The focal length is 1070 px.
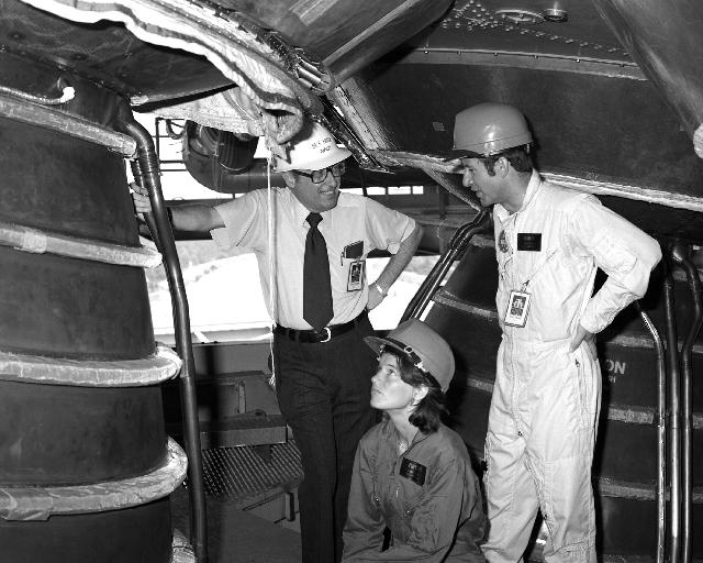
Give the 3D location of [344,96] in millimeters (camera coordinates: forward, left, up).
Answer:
(4434, 30, 769)

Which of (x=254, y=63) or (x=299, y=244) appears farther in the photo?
(x=299, y=244)

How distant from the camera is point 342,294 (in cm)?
457

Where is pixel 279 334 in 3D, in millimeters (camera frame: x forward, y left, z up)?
(4566, 308, -228)

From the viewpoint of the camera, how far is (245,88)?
2.17 metres

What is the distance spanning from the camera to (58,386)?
6.61 feet

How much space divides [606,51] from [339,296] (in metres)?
1.62

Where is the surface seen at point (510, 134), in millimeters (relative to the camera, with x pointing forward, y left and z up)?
(3783, -563, 520)

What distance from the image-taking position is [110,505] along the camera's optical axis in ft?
6.82

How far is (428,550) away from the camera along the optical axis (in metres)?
3.56

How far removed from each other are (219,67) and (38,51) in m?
0.35

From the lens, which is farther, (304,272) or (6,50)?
(304,272)

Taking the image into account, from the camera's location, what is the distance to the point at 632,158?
3.86 metres

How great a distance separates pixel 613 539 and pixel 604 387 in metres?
0.65

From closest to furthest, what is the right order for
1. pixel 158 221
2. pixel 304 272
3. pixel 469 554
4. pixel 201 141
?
1. pixel 158 221
2. pixel 469 554
3. pixel 304 272
4. pixel 201 141

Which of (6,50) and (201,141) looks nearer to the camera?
(6,50)

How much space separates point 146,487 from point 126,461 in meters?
0.07

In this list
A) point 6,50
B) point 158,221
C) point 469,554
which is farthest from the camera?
point 469,554

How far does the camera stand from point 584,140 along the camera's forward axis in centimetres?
387

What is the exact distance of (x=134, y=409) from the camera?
7.30 feet

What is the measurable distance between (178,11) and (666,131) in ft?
7.40

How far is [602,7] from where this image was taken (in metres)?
2.65

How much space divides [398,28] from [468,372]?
102 inches
